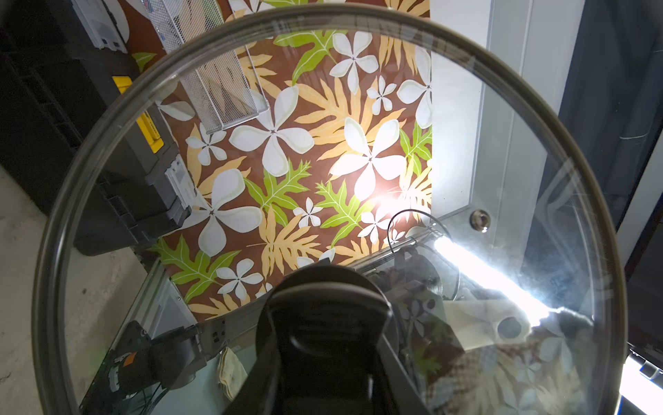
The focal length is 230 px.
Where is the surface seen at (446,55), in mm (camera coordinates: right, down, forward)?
(60, -71, 119)

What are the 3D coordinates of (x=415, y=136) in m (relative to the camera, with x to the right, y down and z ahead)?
(0.289, -0.213, 0.779)

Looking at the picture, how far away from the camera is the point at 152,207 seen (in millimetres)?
423

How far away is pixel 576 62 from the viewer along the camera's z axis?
52.16 inches

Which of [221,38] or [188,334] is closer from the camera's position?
[221,38]

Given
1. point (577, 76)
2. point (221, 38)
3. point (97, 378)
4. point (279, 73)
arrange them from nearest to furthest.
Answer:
1. point (221, 38)
2. point (97, 378)
3. point (279, 73)
4. point (577, 76)

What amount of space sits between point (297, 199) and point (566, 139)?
64.6cm

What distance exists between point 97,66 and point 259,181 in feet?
1.243

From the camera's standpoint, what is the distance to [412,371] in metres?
0.476

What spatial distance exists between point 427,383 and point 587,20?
6.175 ft

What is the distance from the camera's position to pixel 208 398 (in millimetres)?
677

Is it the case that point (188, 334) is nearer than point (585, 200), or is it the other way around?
point (585, 200)

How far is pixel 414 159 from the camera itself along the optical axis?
813mm

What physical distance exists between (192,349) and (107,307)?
19.9 centimetres

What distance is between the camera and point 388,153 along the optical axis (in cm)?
76.9

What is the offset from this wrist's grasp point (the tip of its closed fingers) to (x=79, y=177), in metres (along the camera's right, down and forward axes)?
(-0.120, -0.062, 0.016)

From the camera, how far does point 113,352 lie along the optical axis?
42.3 centimetres

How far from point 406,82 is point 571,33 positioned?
1.276 metres

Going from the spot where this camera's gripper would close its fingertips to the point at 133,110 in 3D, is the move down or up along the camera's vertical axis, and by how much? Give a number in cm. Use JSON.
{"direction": "up", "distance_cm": 9.4}

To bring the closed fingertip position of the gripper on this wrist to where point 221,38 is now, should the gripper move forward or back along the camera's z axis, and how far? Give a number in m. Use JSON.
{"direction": "forward", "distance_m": 0.018}

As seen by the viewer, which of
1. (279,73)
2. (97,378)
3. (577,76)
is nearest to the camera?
(97,378)

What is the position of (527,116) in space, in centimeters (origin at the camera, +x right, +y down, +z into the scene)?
(9.9, -4.1, 11.5)

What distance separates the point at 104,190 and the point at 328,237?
0.578 meters

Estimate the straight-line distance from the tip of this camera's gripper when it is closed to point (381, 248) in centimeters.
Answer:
84.8

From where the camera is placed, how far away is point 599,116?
1.558 metres

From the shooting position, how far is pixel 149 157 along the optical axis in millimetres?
410

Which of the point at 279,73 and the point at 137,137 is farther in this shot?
the point at 279,73
